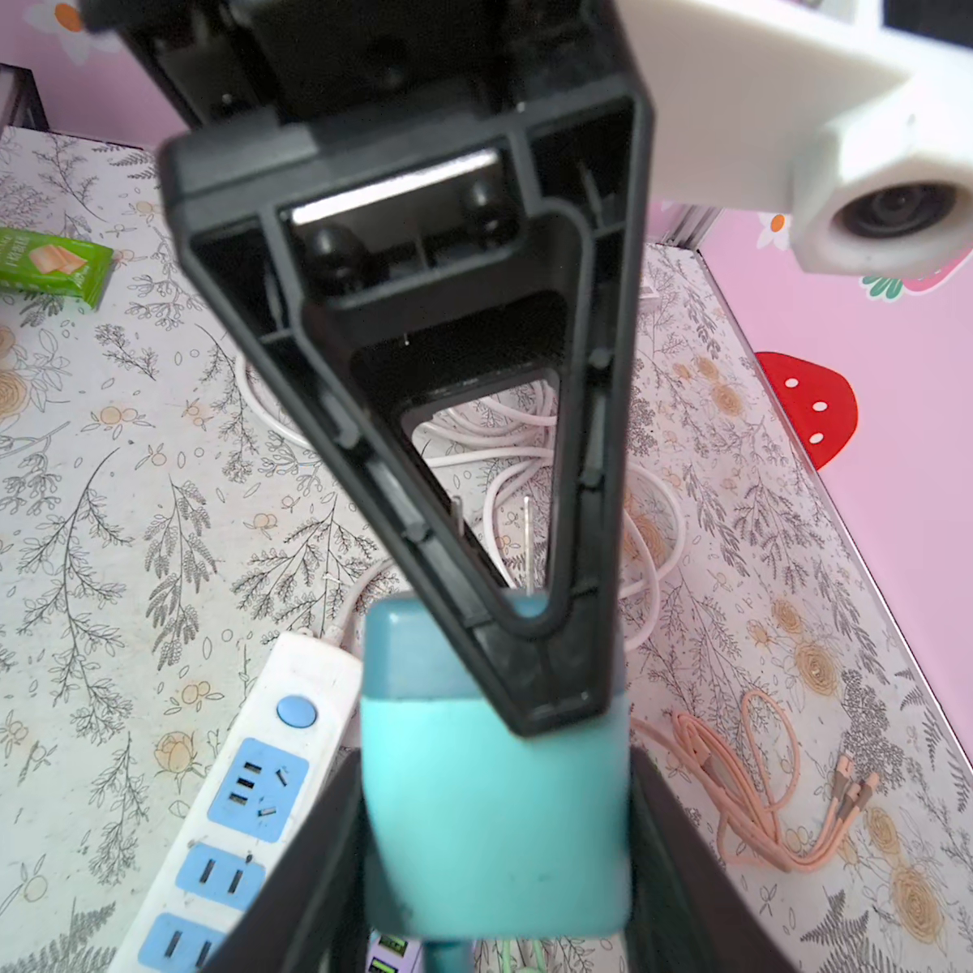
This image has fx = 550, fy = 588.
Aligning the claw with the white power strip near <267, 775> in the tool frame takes 10.8 centimeters to the left and 15.0 centimeters down.
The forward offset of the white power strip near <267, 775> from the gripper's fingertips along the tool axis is 11.2 centimeters.
